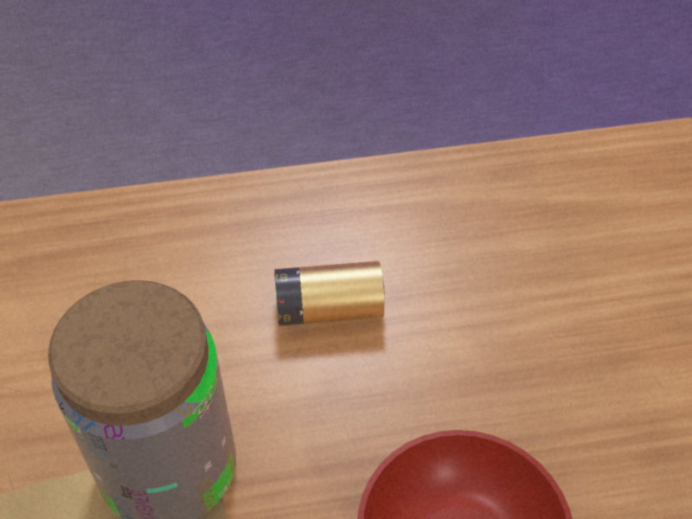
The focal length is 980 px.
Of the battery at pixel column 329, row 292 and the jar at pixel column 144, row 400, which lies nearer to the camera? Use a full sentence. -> Comparing how far the battery at pixel column 329, row 292 and the jar at pixel column 144, row 400 are from the camera, the nearer is the jar.
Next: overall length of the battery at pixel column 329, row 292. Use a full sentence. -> The physical length of the battery at pixel column 329, row 292 comes to roughly 0.061 m.
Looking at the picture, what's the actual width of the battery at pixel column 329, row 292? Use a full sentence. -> The width across the battery at pixel column 329, row 292 works out to 0.032 m.
